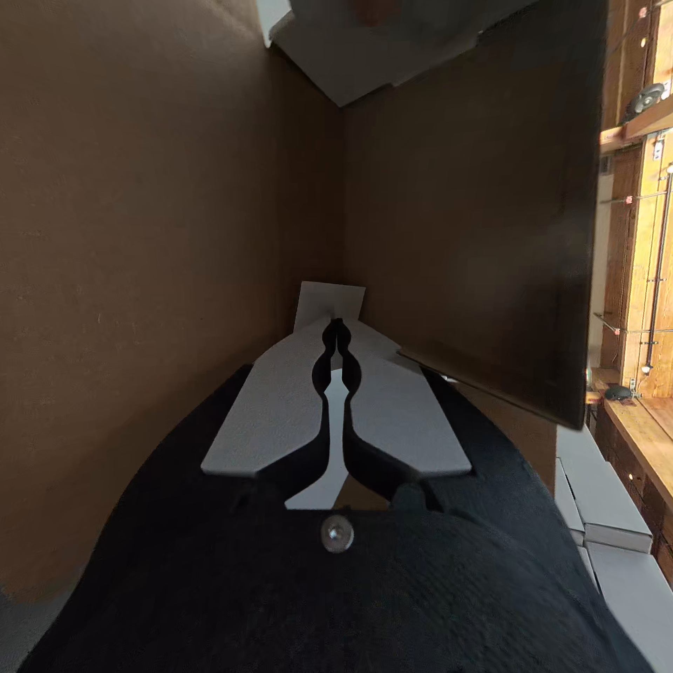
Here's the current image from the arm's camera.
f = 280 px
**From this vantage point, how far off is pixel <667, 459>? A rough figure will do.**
167 in

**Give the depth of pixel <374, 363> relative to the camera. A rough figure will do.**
4 in

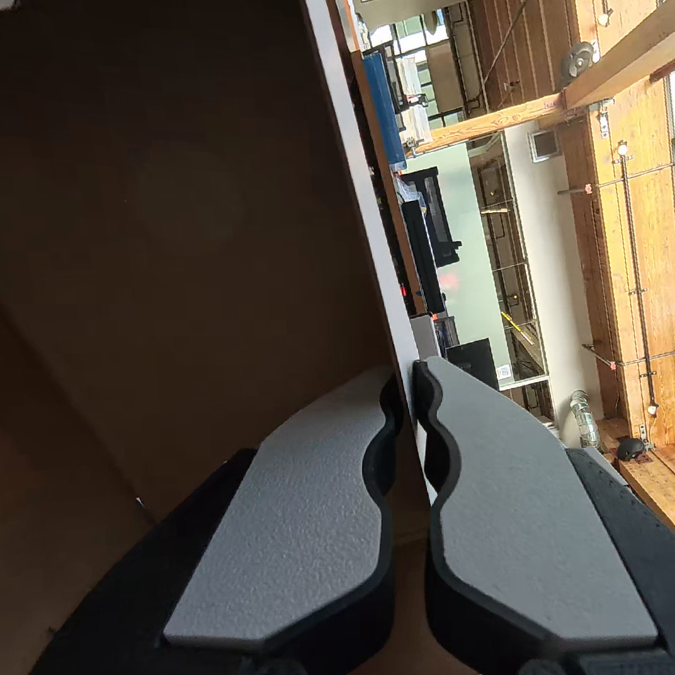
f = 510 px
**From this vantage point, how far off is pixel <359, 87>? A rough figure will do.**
64 in

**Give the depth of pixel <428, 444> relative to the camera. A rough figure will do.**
4 in

